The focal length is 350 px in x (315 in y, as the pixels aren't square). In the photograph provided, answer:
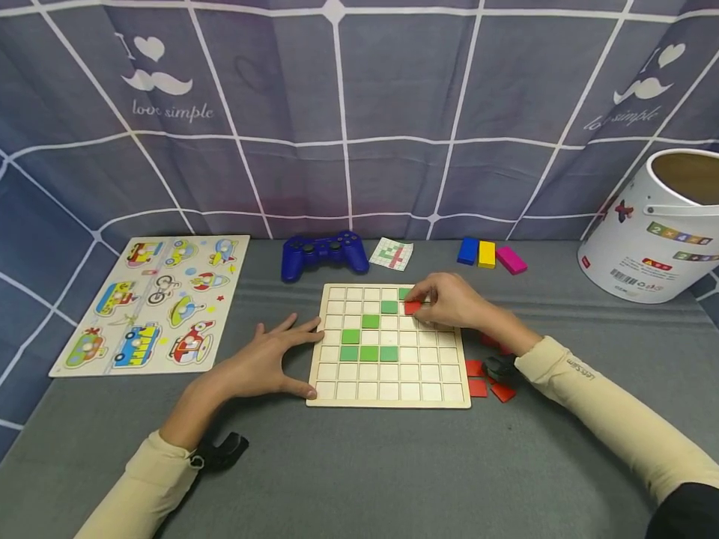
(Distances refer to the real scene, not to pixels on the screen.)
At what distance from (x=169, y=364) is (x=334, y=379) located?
0.239m

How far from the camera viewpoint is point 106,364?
0.523 meters

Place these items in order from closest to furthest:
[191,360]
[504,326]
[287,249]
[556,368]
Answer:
[556,368] < [504,326] < [191,360] < [287,249]

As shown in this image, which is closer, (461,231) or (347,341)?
(347,341)

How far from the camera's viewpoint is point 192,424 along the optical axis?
1.252 feet

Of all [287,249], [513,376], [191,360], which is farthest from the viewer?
[287,249]

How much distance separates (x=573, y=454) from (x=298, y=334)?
0.393 metres

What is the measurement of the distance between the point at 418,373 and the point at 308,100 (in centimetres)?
43.4

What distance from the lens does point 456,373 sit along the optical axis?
487 millimetres

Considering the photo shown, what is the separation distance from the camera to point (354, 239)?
0.618 m

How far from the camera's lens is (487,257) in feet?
2.031

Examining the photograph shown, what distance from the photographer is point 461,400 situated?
46.2cm

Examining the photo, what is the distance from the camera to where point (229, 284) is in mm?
611

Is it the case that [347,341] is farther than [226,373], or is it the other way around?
[347,341]

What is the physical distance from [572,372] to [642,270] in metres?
0.270

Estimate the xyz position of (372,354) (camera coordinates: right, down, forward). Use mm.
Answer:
(20, 140, 515)

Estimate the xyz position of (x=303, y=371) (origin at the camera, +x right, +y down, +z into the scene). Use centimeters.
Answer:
(-7.9, 16.2, 50.0)

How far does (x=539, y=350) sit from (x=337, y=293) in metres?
0.322

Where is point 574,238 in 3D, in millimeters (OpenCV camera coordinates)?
(430, -67, 660)

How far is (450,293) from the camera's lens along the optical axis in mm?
471

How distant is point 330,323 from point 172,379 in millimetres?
234

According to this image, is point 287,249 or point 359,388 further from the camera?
point 287,249

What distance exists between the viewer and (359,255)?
61.1 centimetres
